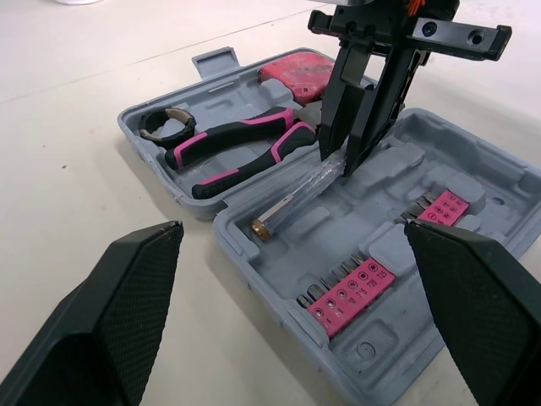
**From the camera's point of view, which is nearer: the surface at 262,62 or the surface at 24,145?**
surface at 24,145

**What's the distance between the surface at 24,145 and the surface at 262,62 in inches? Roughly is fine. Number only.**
8

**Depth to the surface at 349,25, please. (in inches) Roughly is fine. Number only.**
7

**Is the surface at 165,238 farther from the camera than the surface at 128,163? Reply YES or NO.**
NO

